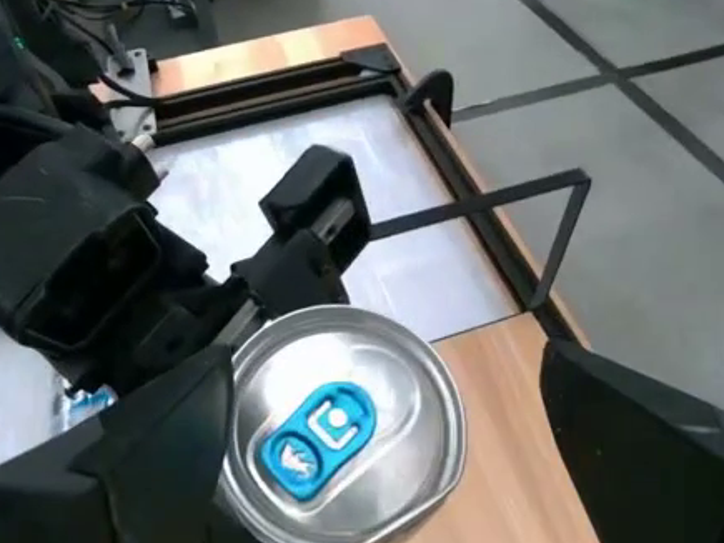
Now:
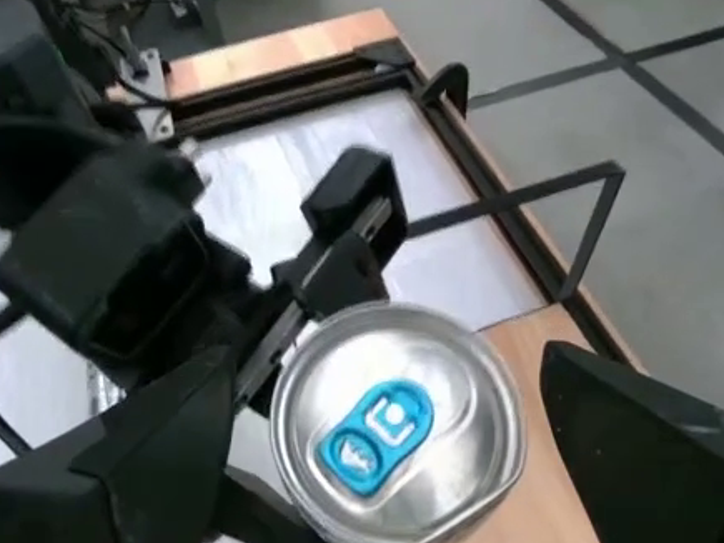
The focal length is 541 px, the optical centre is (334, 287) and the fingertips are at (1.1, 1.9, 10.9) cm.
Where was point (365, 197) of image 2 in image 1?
[325, 196]
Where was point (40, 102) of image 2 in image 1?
out of view
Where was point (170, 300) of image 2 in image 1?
[118, 292]
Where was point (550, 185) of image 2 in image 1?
[513, 190]
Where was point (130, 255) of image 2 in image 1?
[73, 243]
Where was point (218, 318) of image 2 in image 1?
[170, 313]
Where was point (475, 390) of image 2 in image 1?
[419, 395]
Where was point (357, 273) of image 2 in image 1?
[311, 273]
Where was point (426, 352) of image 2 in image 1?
[372, 355]
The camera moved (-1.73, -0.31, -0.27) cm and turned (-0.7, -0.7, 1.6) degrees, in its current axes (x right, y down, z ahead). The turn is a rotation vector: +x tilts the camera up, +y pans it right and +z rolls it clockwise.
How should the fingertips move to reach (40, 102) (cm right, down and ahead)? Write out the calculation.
Same point in image 1: out of view, so can't triangulate
Depth ≈ 17.5 cm
Right of the camera = (x - centre x) * depth / focal length = (40 - 334) * 17.5 / 541 = -9.5 cm
Down from the camera = (y - centre y) * depth / focal length = (102 - 287) * 17.5 / 541 = -6.0 cm
Offset = (right, down, depth) - fingertips = (-9.5, -6.0, 17.5) - (1.1, 1.9, 10.9) = (-10.6, -7.9, 6.6) cm
If I closed now, would that point be between the fingertips? no
